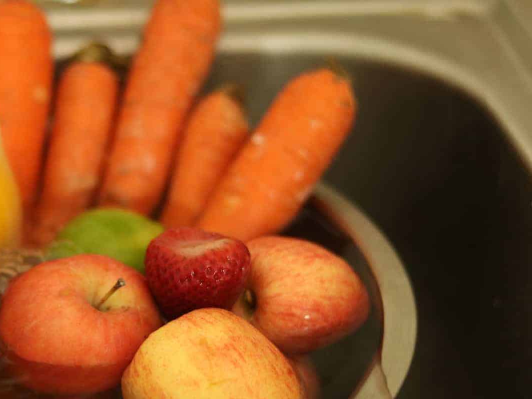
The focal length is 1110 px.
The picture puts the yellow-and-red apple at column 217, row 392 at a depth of 0.395 m.
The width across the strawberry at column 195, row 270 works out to 0.041 m.
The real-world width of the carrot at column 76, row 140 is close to 0.029 m.
